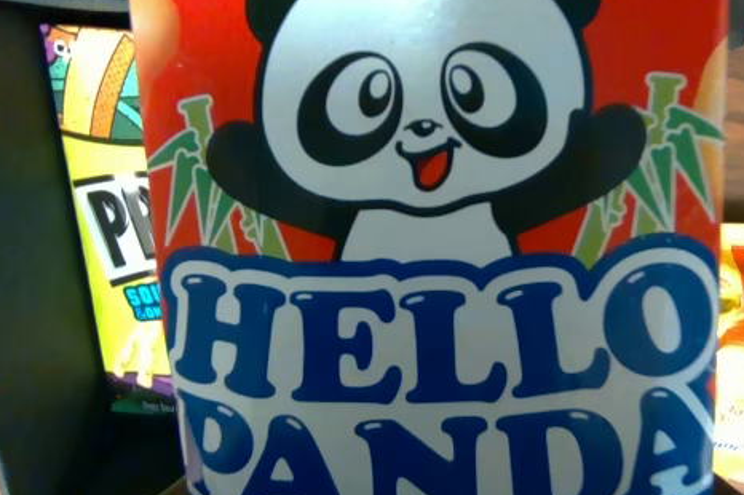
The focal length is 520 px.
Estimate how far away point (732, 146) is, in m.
0.205
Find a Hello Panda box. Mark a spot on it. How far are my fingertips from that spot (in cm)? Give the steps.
Where the fingertips would meet: pixel (441, 440), depth ≈ 9.5 cm
Hello Panda box: pixel (435, 139), depth ≈ 5.5 cm
Forward = object depth - fingertip depth = 5.5 - 9.5 = -4.0 cm
Right of the fingertips ≈ -0.1 cm
Down from the fingertips ≈ -4.7 cm
Total distance = √(forward² + right² + down²) = √((-4.0)² + (-0.1)² + (-4.7)²) = 6.2 cm
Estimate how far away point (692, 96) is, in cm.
5.6
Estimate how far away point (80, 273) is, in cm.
18.6
